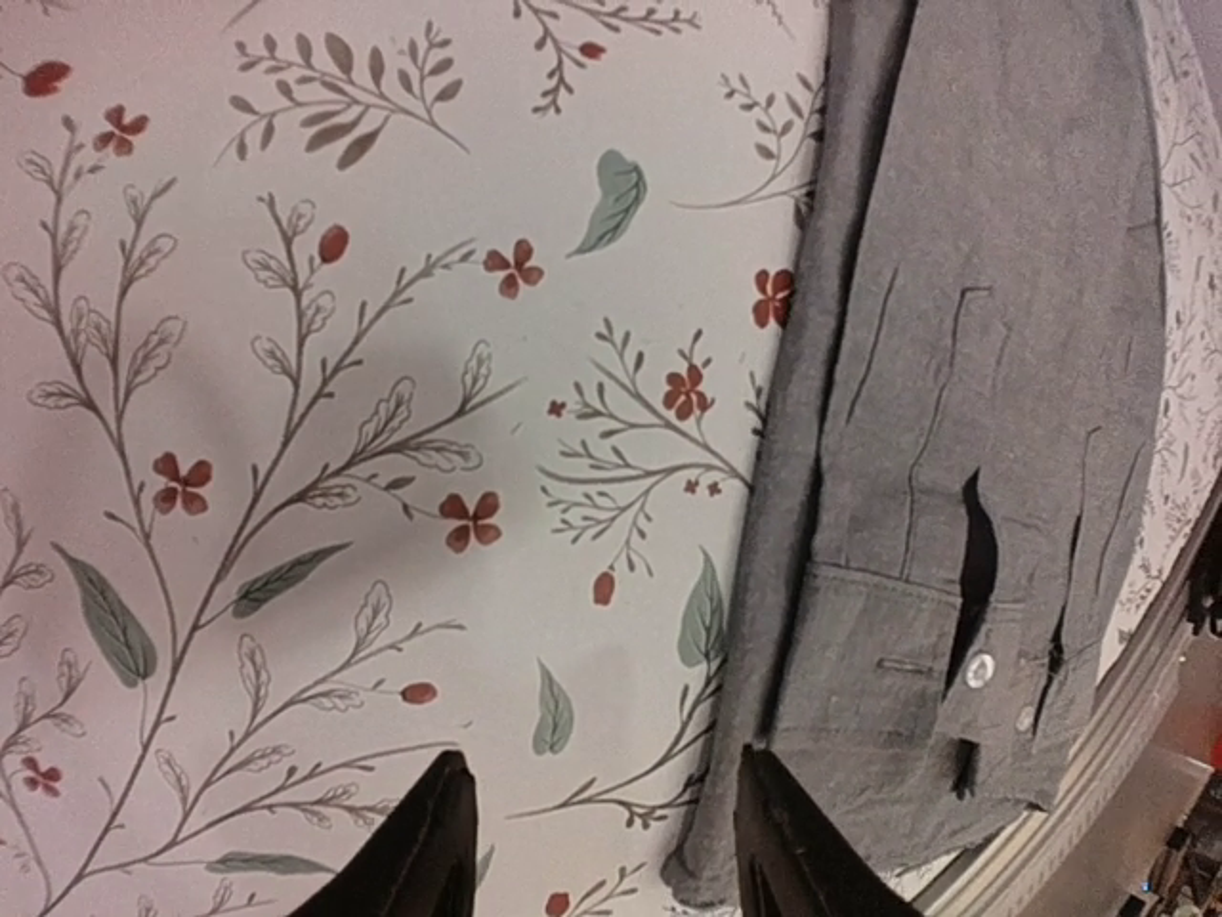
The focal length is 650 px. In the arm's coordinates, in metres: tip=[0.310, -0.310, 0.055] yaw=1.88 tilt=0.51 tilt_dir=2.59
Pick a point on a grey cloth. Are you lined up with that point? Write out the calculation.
Grey cloth: pixel (940, 535)
Going straight down, the gripper lands at: (514, 650)
Offset right in the picture: about 0.123 m
Offset up in the picture: about 0.016 m
Picture right, in the arm's axes = (cos(yaw), sin(yaw)) = (cos(1.88), sin(1.88)) = (-0.304, 0.953)
Picture up, in the arm's axes = (-sin(yaw), cos(yaw)) = (-0.953, -0.304)
Move = offset right * picture right + offset up * picture up = 0.123 * (-0.304, 0.953) + 0.016 * (-0.953, -0.304) = (-0.053, 0.112) m
Target = tip + move = (0.310, -0.310) + (-0.053, 0.112) = (0.257, -0.198) m
Distance to move = sqrt((-0.053)^2 + 0.112^2) = 0.124 m
Lined up (within 0.02 m)? 0.124 >= 0.02, so no
